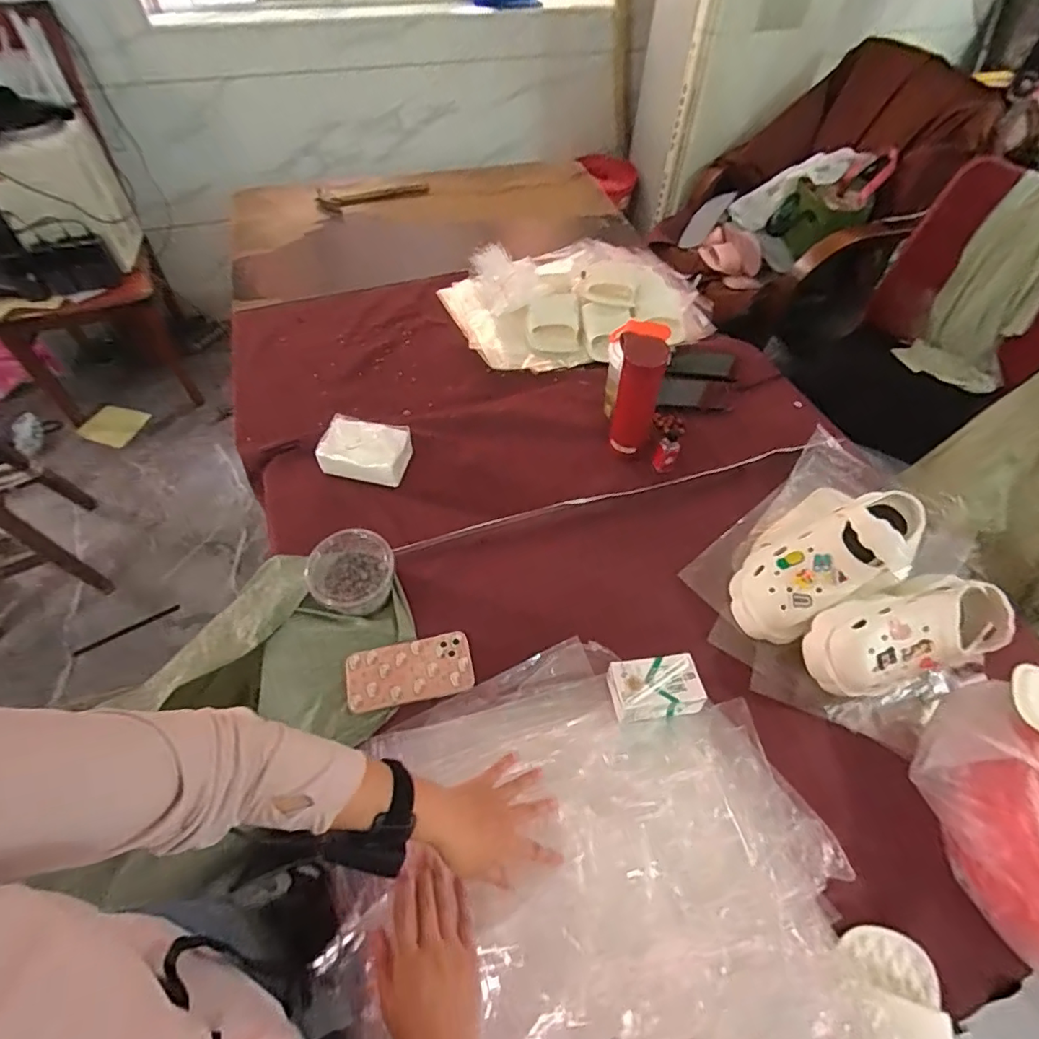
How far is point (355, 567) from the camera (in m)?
0.730
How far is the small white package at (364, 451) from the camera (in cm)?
90.7
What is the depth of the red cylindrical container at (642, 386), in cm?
89.4
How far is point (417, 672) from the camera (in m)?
0.717
